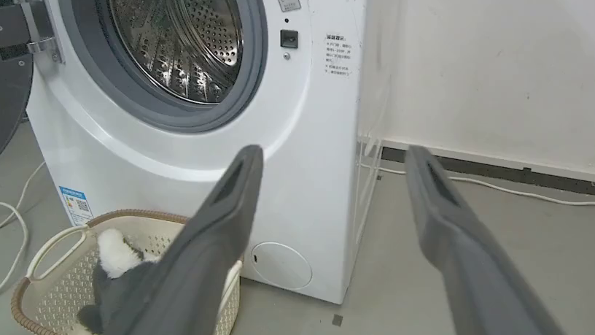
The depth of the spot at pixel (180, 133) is 22.9 inches.
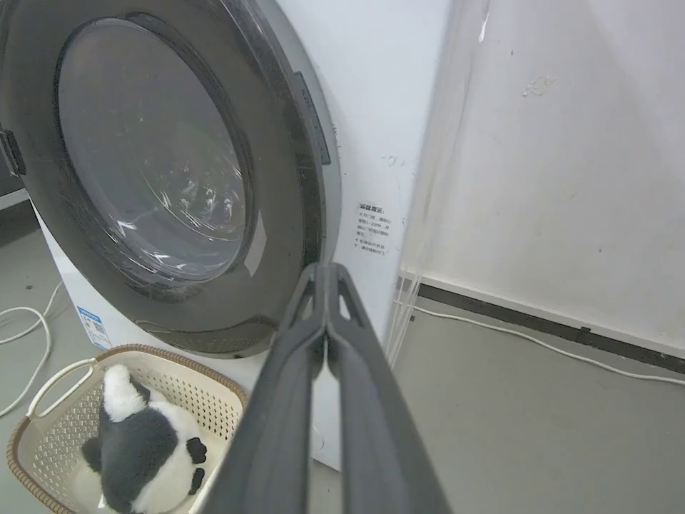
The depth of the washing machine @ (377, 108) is 10.3 inches.
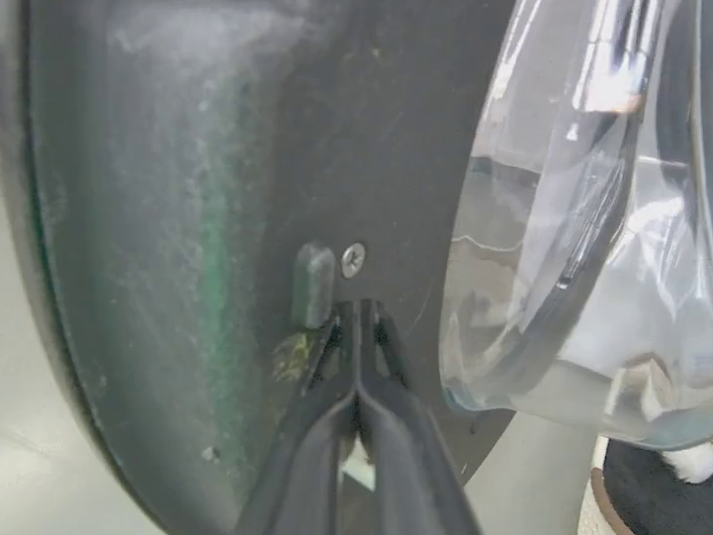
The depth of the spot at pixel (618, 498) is 20.2 inches.
